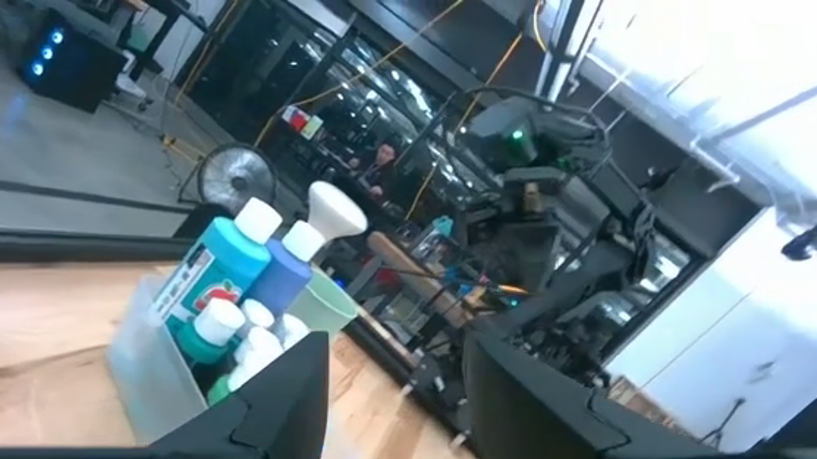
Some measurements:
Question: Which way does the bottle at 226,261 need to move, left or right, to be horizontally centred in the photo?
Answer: right

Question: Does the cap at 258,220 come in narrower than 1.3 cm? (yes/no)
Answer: no

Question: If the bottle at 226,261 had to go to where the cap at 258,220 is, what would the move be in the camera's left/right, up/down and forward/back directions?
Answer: right 2.0 cm, up 2.9 cm and forward 0.9 cm

